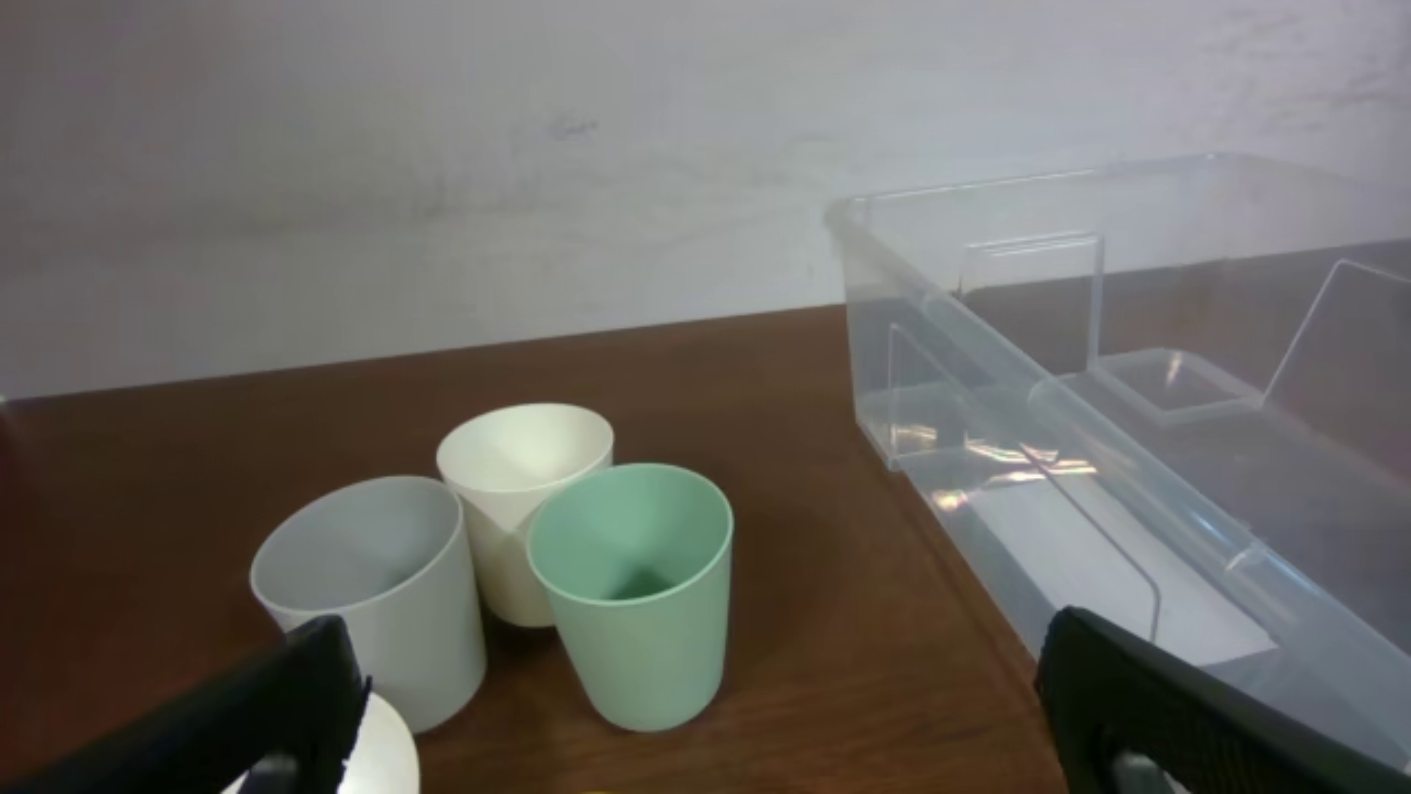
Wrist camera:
If the green cup near [633, 528] started tipping sideways toward the white cup near [364, 559], which side of the green cup near [633, 528], right or left as the camera sees it, would need a brace? left
To protect a centred gripper from the white cup near [364, 559], on which side should a bumper pad go, left or right? left
